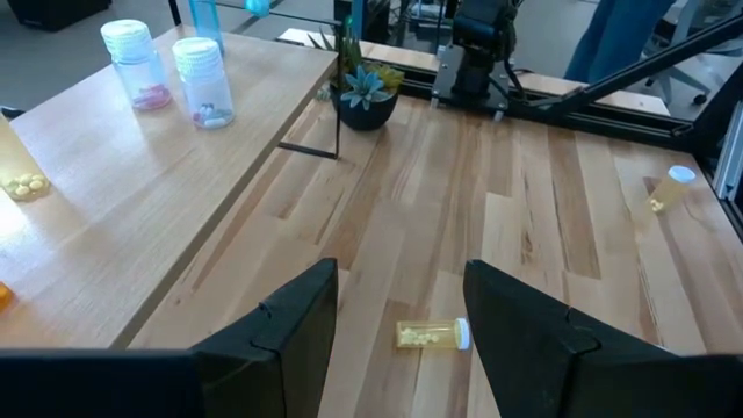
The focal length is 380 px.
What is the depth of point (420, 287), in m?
0.391
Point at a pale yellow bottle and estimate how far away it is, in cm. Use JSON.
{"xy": [422, 334], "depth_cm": 34.9}
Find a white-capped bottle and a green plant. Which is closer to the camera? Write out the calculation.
White-capped bottle: at (197, 52), depth ~ 27.7 cm
Green plant: at (365, 93), depth ~ 50.5 cm
Comparison: 27.7 < 50.5
Closer to the camera: white-capped bottle
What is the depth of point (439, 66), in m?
0.691
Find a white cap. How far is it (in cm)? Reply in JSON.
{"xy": [128, 38], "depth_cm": 28.3}
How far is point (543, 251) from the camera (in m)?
0.436
